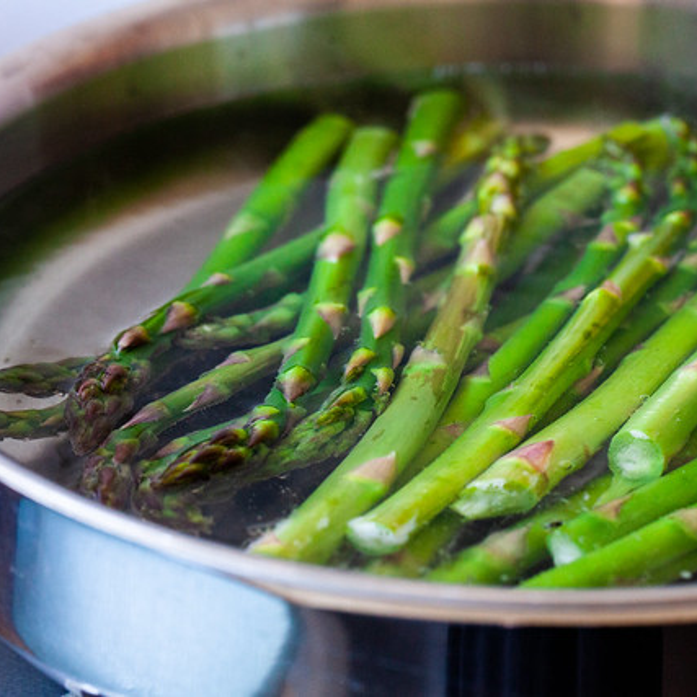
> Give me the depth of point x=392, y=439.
~0.410 metres
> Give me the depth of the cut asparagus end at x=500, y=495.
~0.396 metres
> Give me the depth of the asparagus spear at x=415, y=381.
~0.430 metres
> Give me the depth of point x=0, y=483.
~0.366 metres
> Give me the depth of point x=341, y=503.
~0.392 metres
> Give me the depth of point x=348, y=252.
~0.487 metres
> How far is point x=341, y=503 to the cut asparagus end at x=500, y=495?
~0.034 metres
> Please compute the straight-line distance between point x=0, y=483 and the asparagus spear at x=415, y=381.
~0.106 metres
